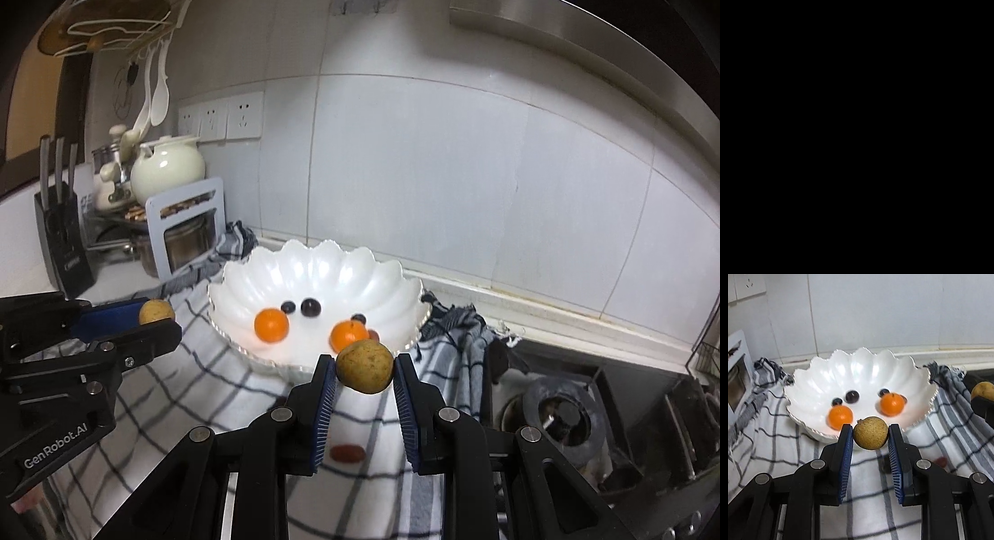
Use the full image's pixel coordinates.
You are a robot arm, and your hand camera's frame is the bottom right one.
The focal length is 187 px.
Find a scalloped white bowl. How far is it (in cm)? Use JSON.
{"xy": [859, 369], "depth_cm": 45.6}
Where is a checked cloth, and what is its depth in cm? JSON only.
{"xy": [775, 442], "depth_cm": 30.1}
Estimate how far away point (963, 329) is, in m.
0.49
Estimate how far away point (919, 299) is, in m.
0.43
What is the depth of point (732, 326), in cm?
38.2
